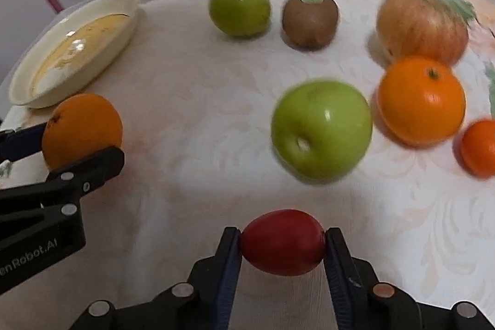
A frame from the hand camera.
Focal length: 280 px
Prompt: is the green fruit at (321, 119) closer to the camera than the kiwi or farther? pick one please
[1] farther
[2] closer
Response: 2

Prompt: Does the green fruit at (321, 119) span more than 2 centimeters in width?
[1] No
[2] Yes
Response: 2

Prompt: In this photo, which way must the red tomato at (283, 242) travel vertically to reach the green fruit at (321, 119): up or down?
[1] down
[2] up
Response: 2

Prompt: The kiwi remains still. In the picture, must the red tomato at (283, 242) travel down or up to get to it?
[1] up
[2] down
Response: 1

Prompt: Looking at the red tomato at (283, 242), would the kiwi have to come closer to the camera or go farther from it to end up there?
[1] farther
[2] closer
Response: 2

